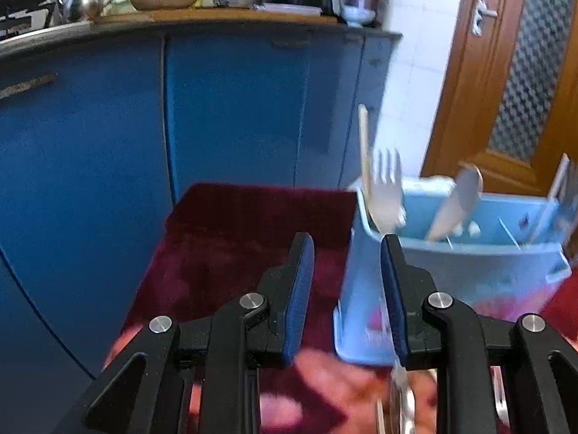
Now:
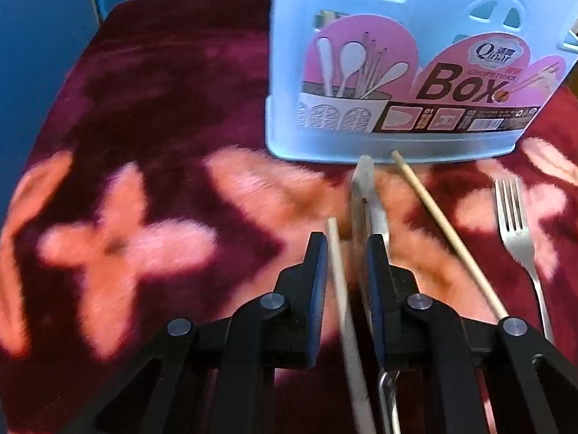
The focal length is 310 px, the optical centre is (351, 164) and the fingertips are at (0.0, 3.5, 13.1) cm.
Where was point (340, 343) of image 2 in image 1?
out of view
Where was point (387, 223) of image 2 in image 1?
[414, 402]
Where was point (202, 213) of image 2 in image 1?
[292, 393]
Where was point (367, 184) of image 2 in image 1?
[401, 381]
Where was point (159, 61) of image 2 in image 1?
[245, 263]
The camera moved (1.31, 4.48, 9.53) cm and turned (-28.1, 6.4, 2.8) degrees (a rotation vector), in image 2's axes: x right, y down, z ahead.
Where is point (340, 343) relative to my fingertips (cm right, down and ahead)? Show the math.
In image 1: out of view, so can't triangulate
Depth by eye ≈ 11.6 cm
Right of the camera ≈ -0.5 cm
Down from the camera ≈ 7.6 cm
Offset = (right, down, depth) - fingertips = (-0.5, 7.6, 11.6) - (0.0, 3.5, 13.1) = (-0.5, 4.1, -1.5) cm
Between the fingers? no
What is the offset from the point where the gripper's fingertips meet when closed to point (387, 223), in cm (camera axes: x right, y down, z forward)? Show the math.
In image 1: (414, 402)
Lens distortion: too large to triangulate
Depth by eye ≈ 14.6 cm
Right of the camera = (x - centre x) × depth / focal length = (387 - 351) × 14.6 / 310 = 1.7 cm
Down from the camera = (y - centre y) × depth / focal length = (223 - 164) × 14.6 / 310 = 2.8 cm
Offset = (right, down, depth) - fingertips = (1.7, 2.8, 14.6) - (0.0, 3.5, 13.1) = (1.7, -0.7, 1.5) cm
Between the fingers? no
